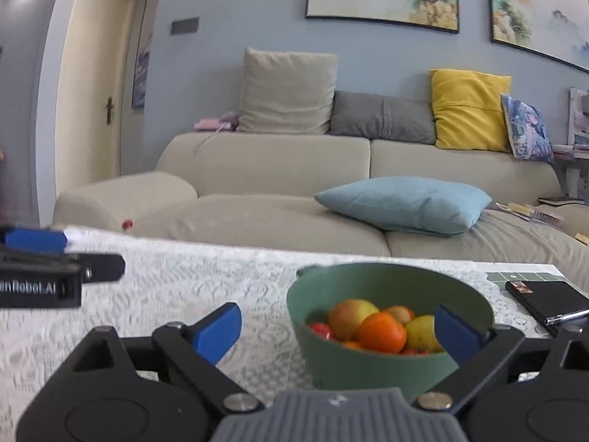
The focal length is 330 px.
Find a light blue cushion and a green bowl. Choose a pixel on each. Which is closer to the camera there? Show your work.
Light blue cushion: pixel (395, 203), depth ≈ 86.8 cm
Green bowl: pixel (337, 366), depth ≈ 23.8 cm
Comparison: 23.8 < 86.8
Answer: green bowl
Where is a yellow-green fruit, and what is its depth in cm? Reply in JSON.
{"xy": [420, 330], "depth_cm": 29.3}
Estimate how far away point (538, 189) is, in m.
1.406
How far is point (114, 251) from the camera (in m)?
0.586
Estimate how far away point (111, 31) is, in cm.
208.8
